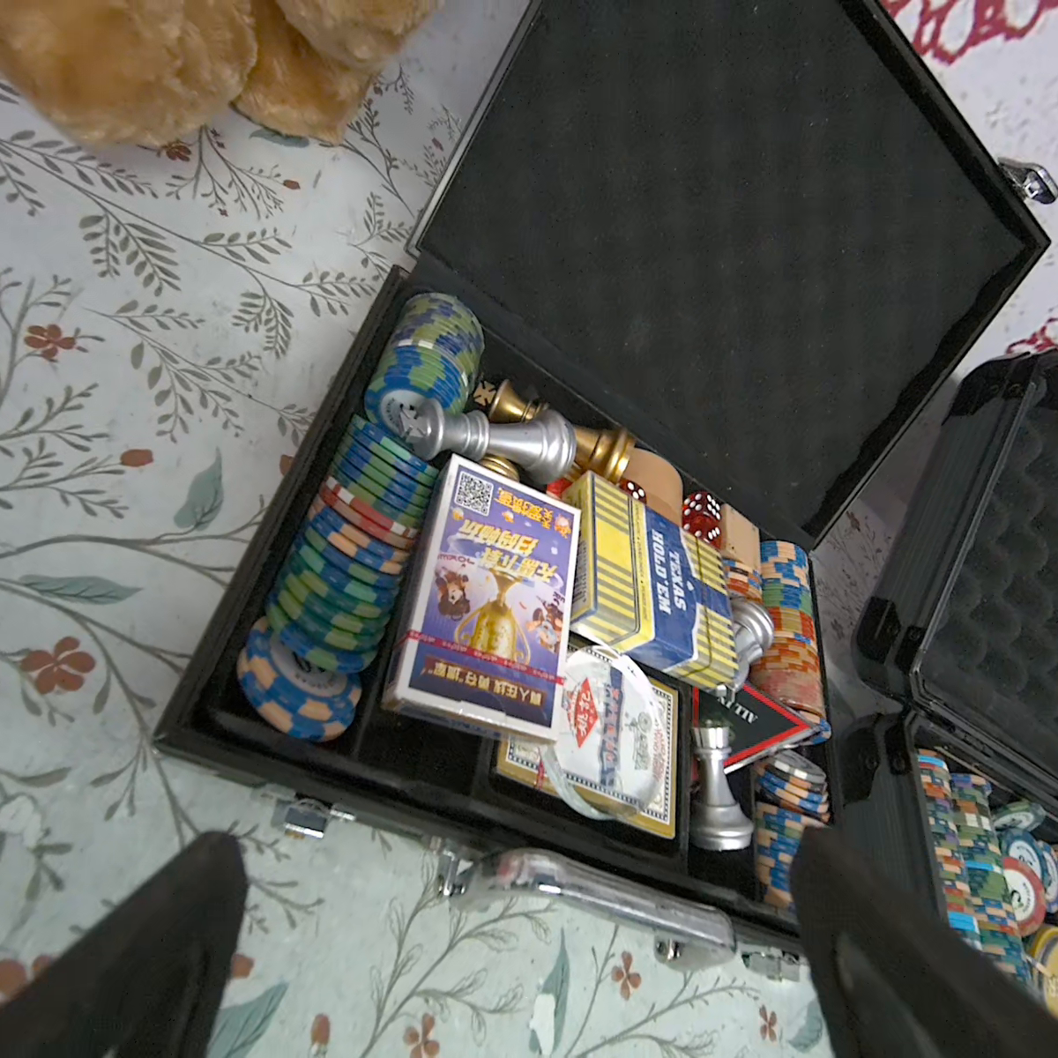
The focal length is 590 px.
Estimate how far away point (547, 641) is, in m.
0.211
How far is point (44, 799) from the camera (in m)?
0.152
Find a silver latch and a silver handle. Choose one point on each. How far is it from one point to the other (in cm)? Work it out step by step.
Silver latch: at (1030, 178), depth ~ 32.2 cm
Silver handle: at (525, 872), depth ~ 16.8 cm
Offset in the image plane ~ 38.3 cm
Depth offset = 32.2 - 16.8 = 15.4 cm
Straight-line distance = sqrt(offset in the image plane**2 + depth offset**2) = sqrt(38.3**2 + 15.4**2) = 41.3 cm
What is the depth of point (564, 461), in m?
0.251
